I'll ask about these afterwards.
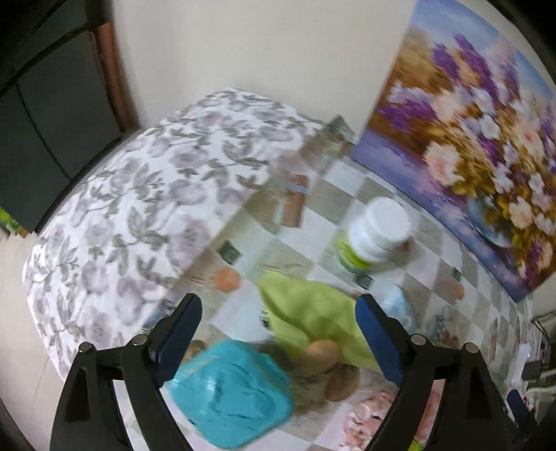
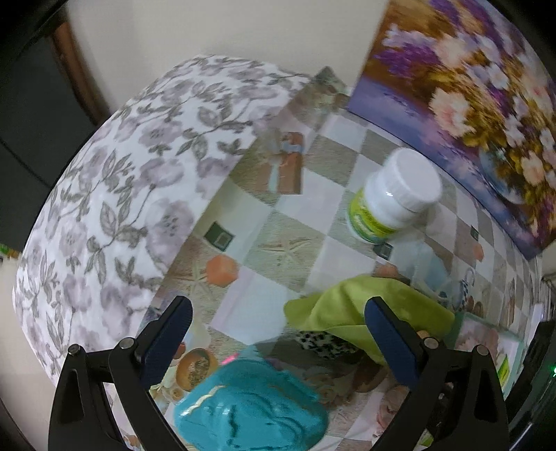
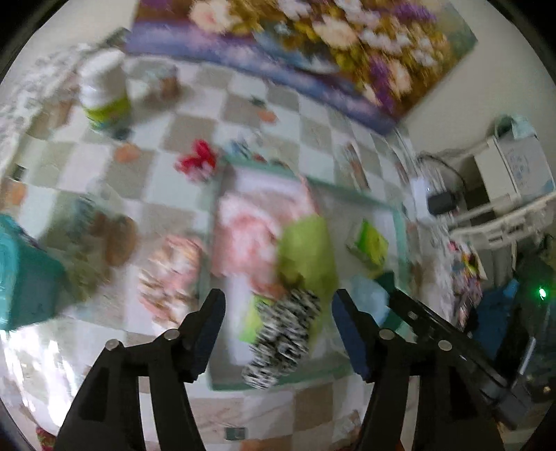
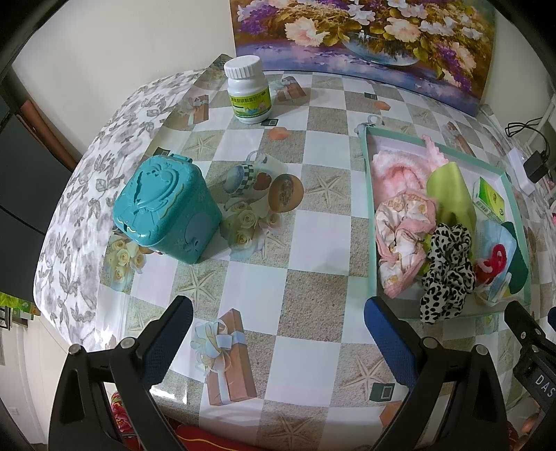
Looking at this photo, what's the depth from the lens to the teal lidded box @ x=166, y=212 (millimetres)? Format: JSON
{"value_mm": 145}

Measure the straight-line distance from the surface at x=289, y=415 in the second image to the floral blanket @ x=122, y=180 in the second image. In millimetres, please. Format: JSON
{"value_mm": 305}

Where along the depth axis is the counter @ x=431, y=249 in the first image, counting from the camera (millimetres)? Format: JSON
{"value_mm": 288}

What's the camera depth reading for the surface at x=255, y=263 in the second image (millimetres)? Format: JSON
{"value_mm": 200}

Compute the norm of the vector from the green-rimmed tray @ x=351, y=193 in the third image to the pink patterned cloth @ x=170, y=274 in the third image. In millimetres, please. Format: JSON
{"value_mm": 243}

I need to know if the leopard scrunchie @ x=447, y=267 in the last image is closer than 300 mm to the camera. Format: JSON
{"value": true}

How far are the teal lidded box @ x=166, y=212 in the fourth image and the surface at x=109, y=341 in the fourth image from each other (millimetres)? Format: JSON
{"value_mm": 212}

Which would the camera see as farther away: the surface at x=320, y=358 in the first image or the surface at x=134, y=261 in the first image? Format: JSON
{"value": "surface at x=134, y=261 in the first image"}

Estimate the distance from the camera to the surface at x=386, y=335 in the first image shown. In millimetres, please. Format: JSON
{"value_mm": 73}

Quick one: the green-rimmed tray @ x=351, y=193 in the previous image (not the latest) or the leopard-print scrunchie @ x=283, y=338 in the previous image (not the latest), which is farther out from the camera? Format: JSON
{"value": "green-rimmed tray"}

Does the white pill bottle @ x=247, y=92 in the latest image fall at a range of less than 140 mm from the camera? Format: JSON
{"value": false}

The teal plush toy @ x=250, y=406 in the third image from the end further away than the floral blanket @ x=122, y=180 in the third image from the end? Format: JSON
{"value": false}

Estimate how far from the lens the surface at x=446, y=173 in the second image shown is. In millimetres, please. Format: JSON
{"value_mm": 266}

